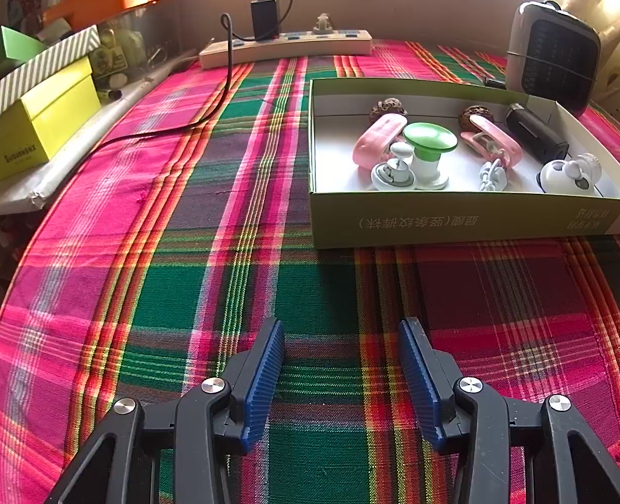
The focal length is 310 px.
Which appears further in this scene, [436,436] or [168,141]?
[168,141]

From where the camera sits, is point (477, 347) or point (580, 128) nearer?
point (477, 347)

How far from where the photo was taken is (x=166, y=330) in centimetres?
13.3

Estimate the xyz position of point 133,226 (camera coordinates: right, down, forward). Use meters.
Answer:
(-0.116, -0.016, 0.178)

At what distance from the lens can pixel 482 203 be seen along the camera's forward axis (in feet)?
0.409

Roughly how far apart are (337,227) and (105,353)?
5.24 inches

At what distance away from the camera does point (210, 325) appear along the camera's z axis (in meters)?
0.134

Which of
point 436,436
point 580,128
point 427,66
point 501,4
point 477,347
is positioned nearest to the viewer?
point 436,436

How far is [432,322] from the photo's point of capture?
0.126 m

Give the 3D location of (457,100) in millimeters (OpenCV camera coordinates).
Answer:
(122, -129, 219)

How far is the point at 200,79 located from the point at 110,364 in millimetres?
374

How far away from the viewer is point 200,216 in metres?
0.178

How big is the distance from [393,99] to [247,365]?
7.82 inches

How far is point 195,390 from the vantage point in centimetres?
7.7

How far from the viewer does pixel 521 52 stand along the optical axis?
0.224m

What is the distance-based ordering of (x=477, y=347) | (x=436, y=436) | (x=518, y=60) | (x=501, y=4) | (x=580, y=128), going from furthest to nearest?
(x=501, y=4)
(x=518, y=60)
(x=580, y=128)
(x=477, y=347)
(x=436, y=436)

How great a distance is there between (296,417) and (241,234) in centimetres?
9.9

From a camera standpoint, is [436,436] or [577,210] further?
[577,210]

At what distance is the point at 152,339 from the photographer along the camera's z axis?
13.0 cm

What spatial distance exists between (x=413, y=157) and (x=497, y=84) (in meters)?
0.260

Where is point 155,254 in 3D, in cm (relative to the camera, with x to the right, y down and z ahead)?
(-8.9, 0.2, 16.3)

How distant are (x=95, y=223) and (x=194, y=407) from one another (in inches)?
7.15

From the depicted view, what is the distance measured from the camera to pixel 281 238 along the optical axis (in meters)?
0.162
